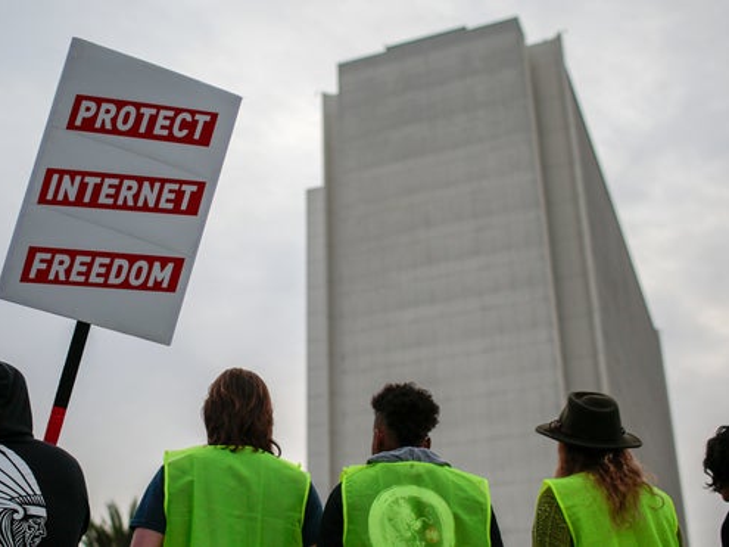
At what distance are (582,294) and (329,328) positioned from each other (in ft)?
33.5

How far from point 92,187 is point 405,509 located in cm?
171

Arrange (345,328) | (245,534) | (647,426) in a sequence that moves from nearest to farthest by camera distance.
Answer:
(245,534) < (345,328) < (647,426)

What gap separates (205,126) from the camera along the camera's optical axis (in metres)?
4.30

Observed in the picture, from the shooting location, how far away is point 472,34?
144 ft

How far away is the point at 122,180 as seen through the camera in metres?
4.11

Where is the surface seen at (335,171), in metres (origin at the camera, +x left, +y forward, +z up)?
(1.29, 45.55, 4.43)

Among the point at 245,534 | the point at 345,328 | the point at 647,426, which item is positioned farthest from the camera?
the point at 647,426

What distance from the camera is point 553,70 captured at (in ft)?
142

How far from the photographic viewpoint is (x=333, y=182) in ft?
149

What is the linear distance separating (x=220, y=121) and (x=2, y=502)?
184cm

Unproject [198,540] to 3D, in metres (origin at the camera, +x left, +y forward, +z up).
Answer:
(0.57, 3.57, -0.91)

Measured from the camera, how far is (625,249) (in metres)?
57.9

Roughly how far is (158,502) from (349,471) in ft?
2.40

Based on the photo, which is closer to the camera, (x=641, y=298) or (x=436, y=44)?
(x=436, y=44)

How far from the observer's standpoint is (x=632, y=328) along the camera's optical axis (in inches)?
2051

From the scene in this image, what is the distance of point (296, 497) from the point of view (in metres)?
3.78

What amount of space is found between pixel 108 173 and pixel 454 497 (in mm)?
1833

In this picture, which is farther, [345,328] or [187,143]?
[345,328]

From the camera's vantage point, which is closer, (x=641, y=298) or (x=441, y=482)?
(x=441, y=482)

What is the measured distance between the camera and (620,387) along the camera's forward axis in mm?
42792

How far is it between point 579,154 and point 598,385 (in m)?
9.52

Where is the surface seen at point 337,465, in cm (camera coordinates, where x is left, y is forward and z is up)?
(105, 4121, -754)
